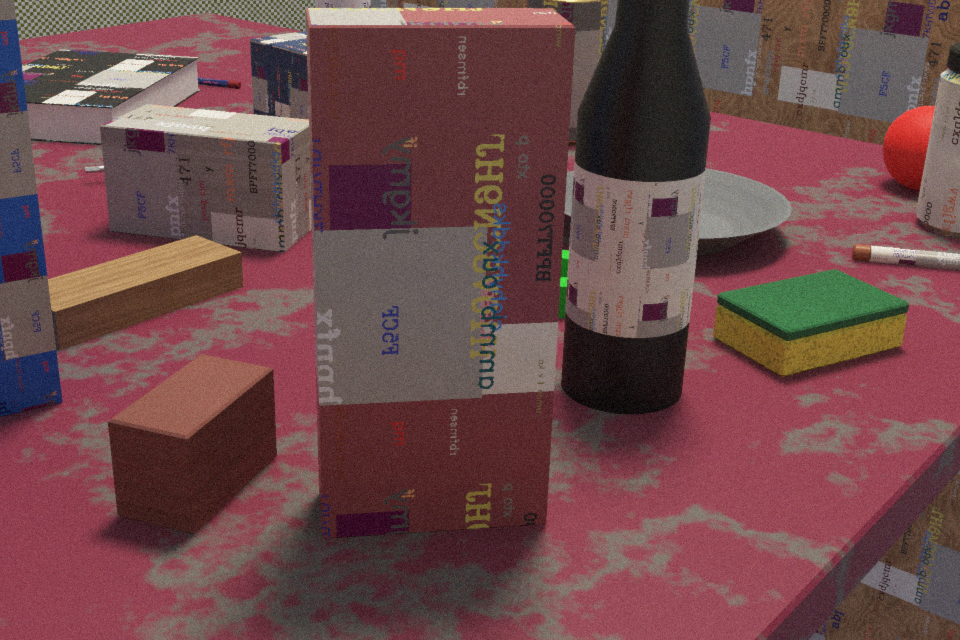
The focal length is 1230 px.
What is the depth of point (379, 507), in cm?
47.8
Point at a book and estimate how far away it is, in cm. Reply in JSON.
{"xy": [100, 90], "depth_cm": 101.7}
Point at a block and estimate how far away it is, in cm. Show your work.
Pixel: (193, 442)
Edge pixels: (116, 502), (273, 389)
Span in pixels = sqrt((273 - 116)^2 + (502 - 389)^2) = 193 px
Actual span ≈ 7.9 cm
Distance from the camera = focal length * actual span / span in pixels = 1230 * 7.9 / 193 = 50.3 cm
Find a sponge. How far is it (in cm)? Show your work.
Pixel: (809, 321)
Edge pixels: (720, 341), (907, 302)
Span in pixels = sqrt((907 - 720)^2 + (341 - 302)^2) = 191 px
Actual span ≈ 10.0 cm
Distance from the camera = focal length * actual span / span in pixels = 1230 * 10.0 / 191 = 64.4 cm
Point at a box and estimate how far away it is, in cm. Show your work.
Pixel: (436, 262)
Edge pixels: (313, 273), (560, 273)
Span in pixels = 560 - 313 = 247 px
Actual span ≈ 9.0 cm
Distance from the camera = focal length * actual span / span in pixels = 1230 * 9.0 / 247 = 44.8 cm
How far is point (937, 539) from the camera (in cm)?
134.7
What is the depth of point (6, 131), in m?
0.52
